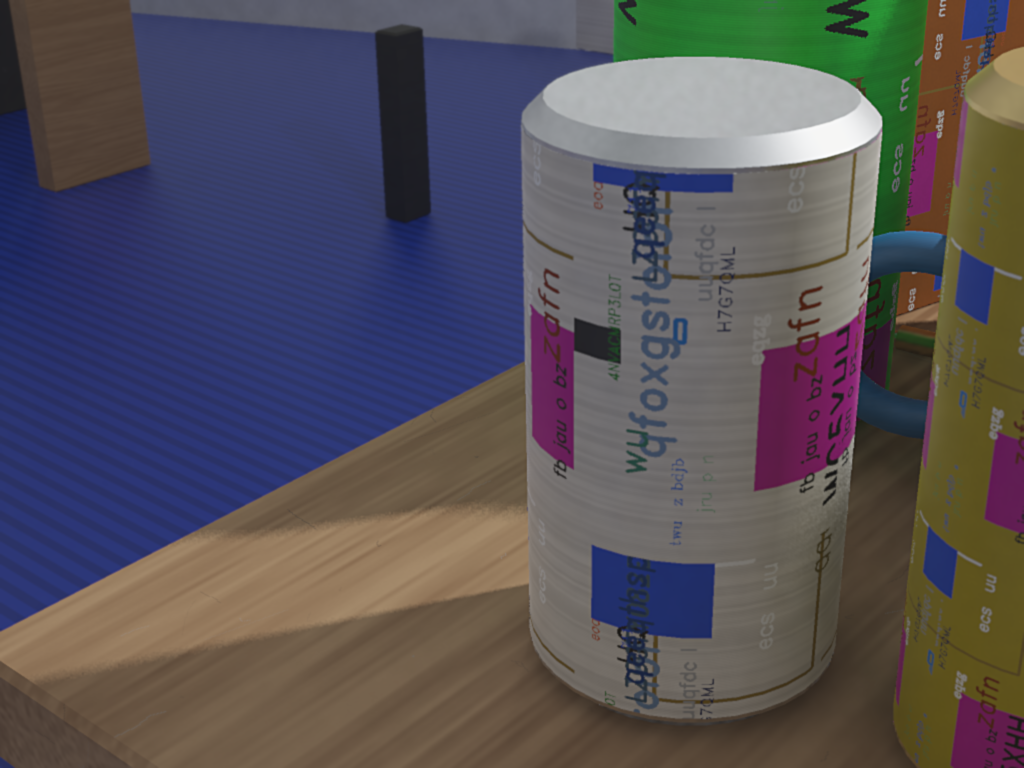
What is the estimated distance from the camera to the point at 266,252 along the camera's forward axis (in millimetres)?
2461

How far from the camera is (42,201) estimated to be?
8.952 feet

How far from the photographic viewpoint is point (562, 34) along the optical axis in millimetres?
3757

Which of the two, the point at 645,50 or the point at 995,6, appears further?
the point at 995,6

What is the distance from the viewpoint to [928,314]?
0.486 meters

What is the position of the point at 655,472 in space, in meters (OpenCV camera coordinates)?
(0.026, 0.016, 0.270)

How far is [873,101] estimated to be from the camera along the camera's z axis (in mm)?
363

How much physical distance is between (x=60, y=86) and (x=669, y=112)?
8.694ft

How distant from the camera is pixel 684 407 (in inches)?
10.35

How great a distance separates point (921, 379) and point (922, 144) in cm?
7.6

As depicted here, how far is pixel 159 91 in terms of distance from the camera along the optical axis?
345.0 cm

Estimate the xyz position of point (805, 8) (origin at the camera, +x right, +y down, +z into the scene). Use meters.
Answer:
(0.069, -0.088, 0.347)

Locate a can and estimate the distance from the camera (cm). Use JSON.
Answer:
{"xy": [692, 377], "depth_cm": 26.0}

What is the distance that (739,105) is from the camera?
10.37 inches

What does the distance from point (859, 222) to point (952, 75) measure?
220mm

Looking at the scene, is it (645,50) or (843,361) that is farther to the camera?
(645,50)

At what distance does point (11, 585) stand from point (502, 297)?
935 mm
